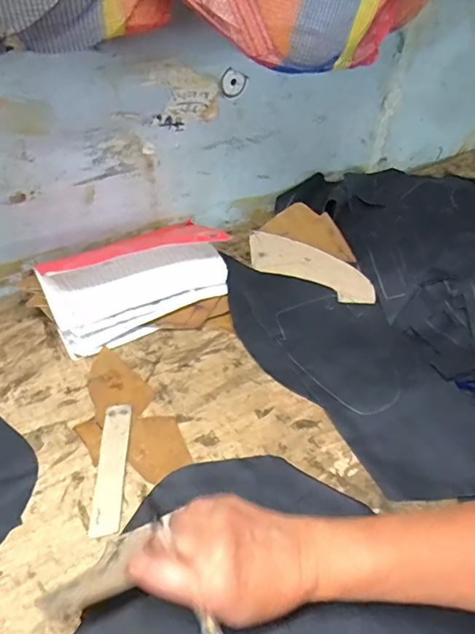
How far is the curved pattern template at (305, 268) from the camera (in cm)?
60.9
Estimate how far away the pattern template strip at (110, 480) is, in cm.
42.6
